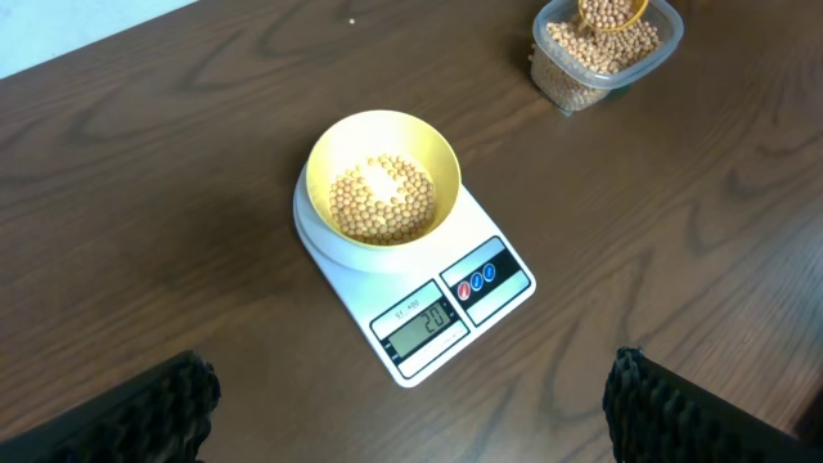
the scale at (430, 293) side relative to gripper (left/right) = Right.
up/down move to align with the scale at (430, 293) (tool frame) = Down 132 mm.
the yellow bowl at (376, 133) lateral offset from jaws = Left 33 mm.
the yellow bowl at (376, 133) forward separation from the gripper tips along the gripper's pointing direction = 288 mm.
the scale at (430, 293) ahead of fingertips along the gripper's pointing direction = 225 mm.
